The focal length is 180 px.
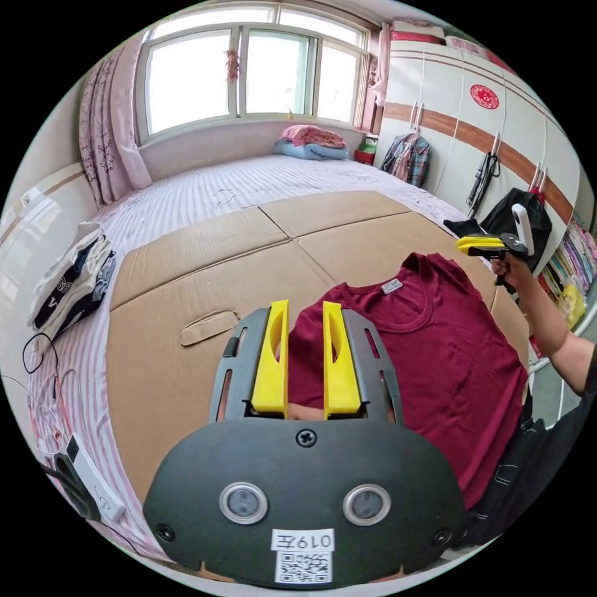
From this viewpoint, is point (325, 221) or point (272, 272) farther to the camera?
point (325, 221)

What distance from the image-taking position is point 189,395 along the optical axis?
25.3cm

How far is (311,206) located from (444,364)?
2.470 ft

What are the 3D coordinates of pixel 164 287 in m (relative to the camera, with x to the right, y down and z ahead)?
(-0.373, -0.043, 0.398)

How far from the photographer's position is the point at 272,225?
59.4 centimetres

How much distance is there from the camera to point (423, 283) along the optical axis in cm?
44.7

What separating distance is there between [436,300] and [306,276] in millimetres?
375

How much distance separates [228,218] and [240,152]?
186.5 centimetres

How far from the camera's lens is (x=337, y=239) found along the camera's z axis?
0.56 metres

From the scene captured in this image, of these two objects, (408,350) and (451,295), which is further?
(451,295)

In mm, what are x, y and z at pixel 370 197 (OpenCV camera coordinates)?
(415, -621, 877)

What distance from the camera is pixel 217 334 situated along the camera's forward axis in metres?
0.33

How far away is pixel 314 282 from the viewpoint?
1.410ft

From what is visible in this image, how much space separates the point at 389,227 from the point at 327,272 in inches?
17.17

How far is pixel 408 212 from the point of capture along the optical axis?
2.631 feet

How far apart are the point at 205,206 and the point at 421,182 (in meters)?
2.74

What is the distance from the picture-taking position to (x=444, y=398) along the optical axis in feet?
0.83

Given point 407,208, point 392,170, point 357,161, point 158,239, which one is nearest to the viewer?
point 158,239

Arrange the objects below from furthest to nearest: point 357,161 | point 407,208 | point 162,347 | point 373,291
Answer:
1. point 357,161
2. point 407,208
3. point 373,291
4. point 162,347

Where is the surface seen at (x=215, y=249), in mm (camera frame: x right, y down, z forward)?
(-264, -170, 500)

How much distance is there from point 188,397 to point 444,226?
1405 mm

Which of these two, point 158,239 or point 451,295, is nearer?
point 451,295

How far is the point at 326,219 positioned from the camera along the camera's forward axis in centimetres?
64.1
